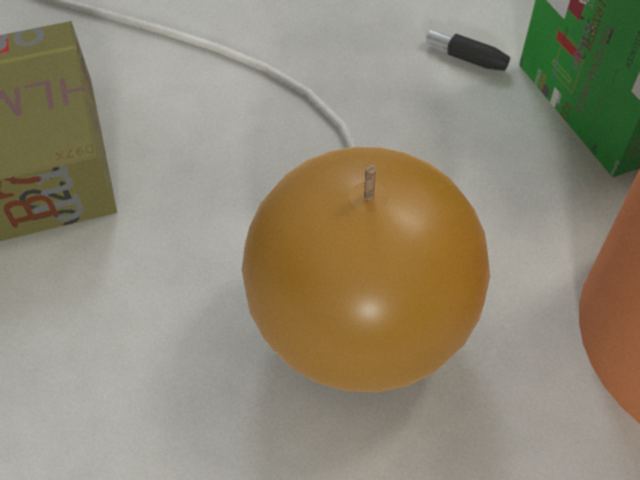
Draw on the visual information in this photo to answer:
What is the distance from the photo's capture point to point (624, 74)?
9.69 inches

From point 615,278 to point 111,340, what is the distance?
14.8cm

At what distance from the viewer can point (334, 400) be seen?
0.222 m

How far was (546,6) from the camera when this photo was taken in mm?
275

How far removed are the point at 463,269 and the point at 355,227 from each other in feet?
0.095

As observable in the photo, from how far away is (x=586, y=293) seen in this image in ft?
0.761

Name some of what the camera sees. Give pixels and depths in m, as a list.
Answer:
- plug (470, 50): 0.301 m

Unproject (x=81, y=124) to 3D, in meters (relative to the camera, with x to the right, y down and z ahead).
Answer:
(-0.077, -0.037, 0.248)

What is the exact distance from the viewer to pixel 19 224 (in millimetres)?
253

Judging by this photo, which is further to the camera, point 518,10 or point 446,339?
point 518,10

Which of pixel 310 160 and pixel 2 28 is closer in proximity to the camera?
pixel 310 160

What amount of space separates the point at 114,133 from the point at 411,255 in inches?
5.96

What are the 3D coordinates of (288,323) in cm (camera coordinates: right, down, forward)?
(-0.8, 2.0, 18.7)

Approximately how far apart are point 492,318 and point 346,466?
66 mm

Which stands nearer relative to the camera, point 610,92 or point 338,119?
point 610,92

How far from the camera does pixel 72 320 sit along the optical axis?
0.239 meters

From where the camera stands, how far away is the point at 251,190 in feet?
0.884

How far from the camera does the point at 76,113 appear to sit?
0.824ft
